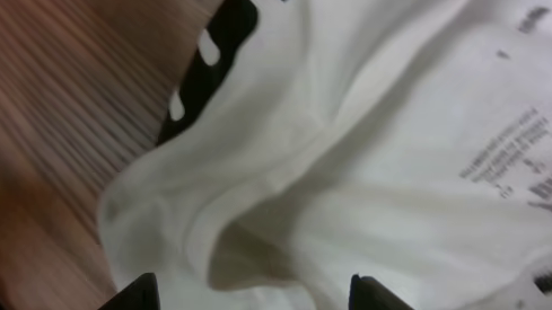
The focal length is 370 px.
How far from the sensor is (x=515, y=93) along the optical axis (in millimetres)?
115

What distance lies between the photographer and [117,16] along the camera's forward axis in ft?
0.710

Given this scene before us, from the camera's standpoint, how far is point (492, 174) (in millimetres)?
117

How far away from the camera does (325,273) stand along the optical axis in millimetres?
145

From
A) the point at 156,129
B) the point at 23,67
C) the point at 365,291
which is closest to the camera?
the point at 365,291

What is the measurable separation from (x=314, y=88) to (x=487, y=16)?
5.7cm

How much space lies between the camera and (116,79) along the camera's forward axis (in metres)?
0.220

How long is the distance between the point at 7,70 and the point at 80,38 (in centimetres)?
7.2

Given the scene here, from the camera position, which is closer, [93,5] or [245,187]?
[245,187]

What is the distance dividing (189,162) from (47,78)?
0.165 m

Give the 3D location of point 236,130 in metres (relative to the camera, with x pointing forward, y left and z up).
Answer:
(0.133, 0.015, 0.009)

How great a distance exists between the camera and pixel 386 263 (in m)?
0.136

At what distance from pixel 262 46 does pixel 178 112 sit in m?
0.049

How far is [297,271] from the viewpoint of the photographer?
14.9cm

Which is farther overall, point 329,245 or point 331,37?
point 329,245

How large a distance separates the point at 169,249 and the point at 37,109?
0.557 ft

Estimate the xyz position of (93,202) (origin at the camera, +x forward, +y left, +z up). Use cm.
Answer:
(23.4, 11.9, -3.1)

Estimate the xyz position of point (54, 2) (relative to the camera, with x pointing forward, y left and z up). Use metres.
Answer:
(0.232, 0.144, 0.099)

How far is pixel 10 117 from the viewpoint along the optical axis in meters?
0.254

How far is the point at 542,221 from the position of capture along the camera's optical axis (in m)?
0.117

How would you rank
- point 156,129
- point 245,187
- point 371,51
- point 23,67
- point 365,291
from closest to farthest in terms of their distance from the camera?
point 365,291 → point 371,51 → point 245,187 → point 156,129 → point 23,67

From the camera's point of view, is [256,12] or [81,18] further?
[81,18]

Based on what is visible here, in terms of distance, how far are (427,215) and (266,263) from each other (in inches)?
2.55
